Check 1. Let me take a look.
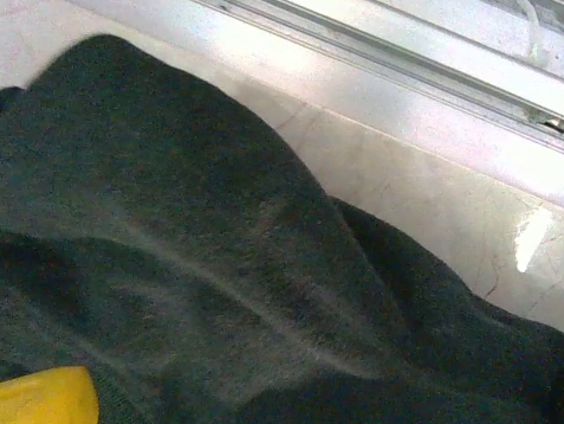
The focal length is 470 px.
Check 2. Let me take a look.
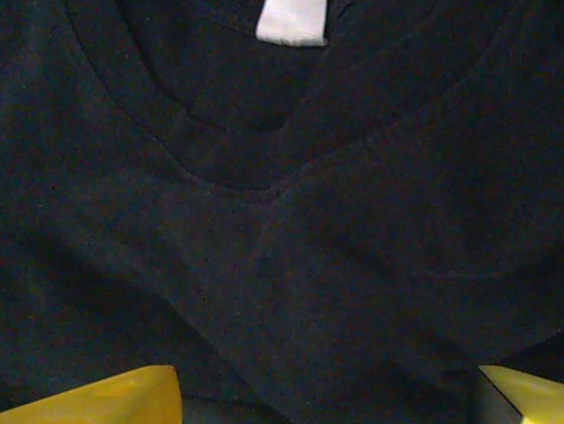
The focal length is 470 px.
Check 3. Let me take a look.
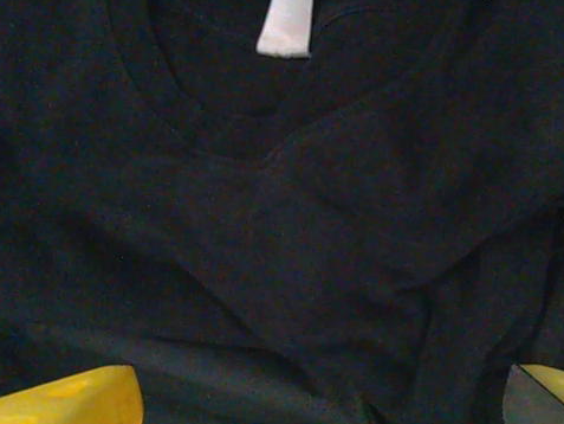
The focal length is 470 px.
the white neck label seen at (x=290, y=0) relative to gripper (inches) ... left 0.6, up 2.6, forward 6.6
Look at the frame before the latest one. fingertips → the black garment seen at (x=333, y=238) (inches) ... 1.9
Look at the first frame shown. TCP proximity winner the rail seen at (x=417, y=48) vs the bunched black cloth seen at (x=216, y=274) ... bunched black cloth
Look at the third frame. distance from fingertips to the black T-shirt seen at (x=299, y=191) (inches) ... 3.8
